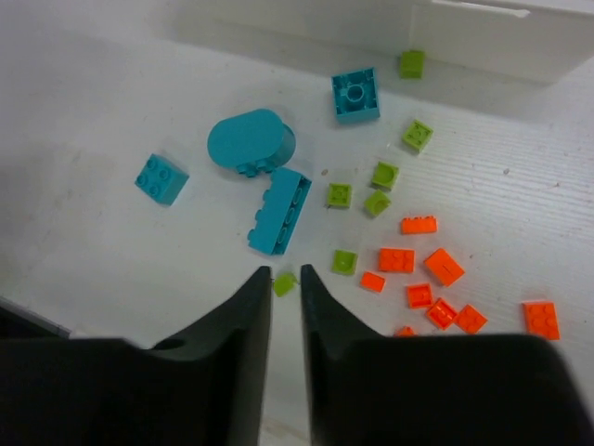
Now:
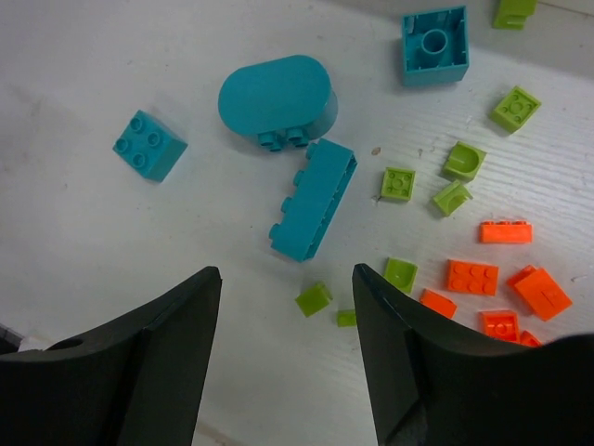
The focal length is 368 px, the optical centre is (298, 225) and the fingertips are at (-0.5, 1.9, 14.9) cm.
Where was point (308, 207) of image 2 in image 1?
[272, 215]
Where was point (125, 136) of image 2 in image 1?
[143, 173]
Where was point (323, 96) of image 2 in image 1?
[279, 137]
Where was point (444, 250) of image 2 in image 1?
[377, 241]
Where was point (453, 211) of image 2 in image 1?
[381, 212]
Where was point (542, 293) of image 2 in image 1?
[444, 267]
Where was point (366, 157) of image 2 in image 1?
[317, 177]
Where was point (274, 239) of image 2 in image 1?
[250, 240]
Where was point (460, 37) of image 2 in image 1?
[372, 89]
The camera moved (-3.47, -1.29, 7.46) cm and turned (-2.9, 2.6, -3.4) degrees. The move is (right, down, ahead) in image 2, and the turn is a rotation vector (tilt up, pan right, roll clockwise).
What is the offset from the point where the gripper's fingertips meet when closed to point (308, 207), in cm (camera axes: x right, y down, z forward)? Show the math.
In image 1: (272, 215)
Lens distortion: small
With the camera's turn undone = (272, 215) rotated by (2.9, -2.6, 3.4) degrees = (256, 194)
Disparity in x = 256 - 308 = -52 px
Pixels from centre = 256 - 298 = -42 px
Depth = (focal length * move right - pixels from centre * move ahead) / disparity = (368 * (-3.47) - (-42) * 7.46) / (-52) = (-1276.96 - (-313.32)) / (-52) = -963.64 / (-52) = 18.5 cm
Right of the camera = (x - centre x) * depth / focal length = (308 - 298) * 18.5 / 368 = 0.5 cm
Down from the camera = (y - centre y) * depth / focal length = (207 - 225) * 18.5 / 368 = -0.9 cm
Offset = (right, down, depth) - fingertips = (0.5, -0.9, 18.5) - (-0.5, 1.9, 14.9) = (1.0, -2.8, 3.6) cm
Would the fingertips close on that exact spot? no
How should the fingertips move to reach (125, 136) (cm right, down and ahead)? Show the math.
In image 1: (143, 173)
Lens distortion: small
With the camera's turn undone = (143, 173) rotated by (2.9, -2.6, 3.4) degrees = (125, 143)
Disparity in y = 143 - 136 = 7 px, too small to triangulate
Estimated depth ≈ 23.0 cm
Right of the camera = (x - centre x) * depth / focal length = (125 - 298) * 23.0 / 368 = -10.8 cm
Down from the camera = (y - centre y) * depth / focal length = (136 - 225) * 23.0 / 368 = -5.6 cm
Offset = (right, down, depth) - fingertips = (-10.8, -5.6, 23.0) - (-0.5, 1.9, 14.9) = (-10.3, -7.5, 8.1) cm
Would the fingertips close on that exact spot? no
